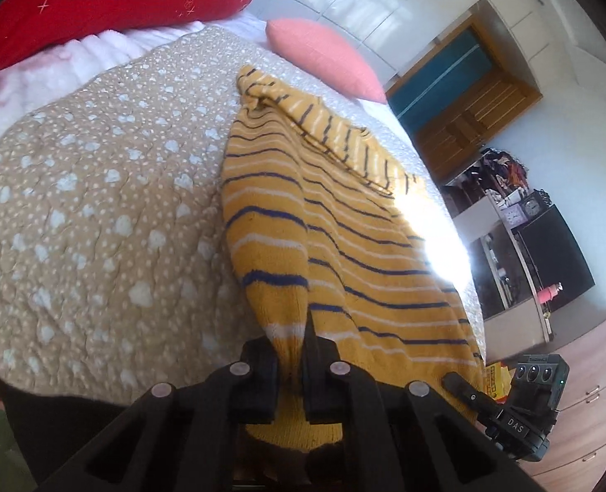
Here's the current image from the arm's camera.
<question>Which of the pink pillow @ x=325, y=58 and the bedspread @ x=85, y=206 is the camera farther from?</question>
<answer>The pink pillow.</answer>
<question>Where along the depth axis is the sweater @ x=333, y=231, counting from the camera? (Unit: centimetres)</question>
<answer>24 cm.</answer>
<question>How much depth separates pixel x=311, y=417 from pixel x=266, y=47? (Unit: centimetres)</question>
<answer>54 cm.</answer>
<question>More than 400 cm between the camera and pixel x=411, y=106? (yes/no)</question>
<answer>No.</answer>
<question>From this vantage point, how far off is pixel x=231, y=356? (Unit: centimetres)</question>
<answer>15 cm.</answer>
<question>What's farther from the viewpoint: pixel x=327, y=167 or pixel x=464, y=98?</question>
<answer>Pixel x=464, y=98.</answer>
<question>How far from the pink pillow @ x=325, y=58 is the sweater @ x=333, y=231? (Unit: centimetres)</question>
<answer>62 cm.</answer>
